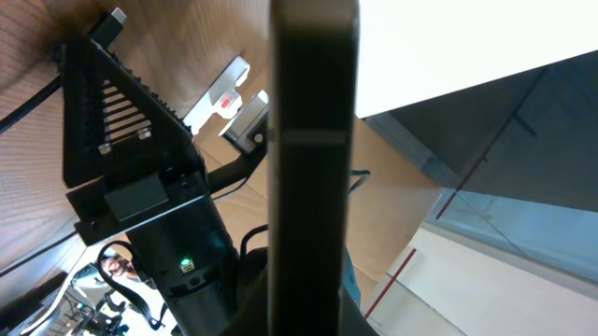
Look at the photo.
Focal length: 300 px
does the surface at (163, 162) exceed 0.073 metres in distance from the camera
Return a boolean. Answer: True
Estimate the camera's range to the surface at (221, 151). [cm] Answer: 101.3 centimetres
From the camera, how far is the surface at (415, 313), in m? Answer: 2.908 metres
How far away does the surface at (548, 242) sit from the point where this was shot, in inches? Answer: 80.0 inches
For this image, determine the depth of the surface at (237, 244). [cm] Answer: 100.3 centimetres
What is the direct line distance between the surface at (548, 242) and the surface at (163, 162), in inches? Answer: 102.8 inches
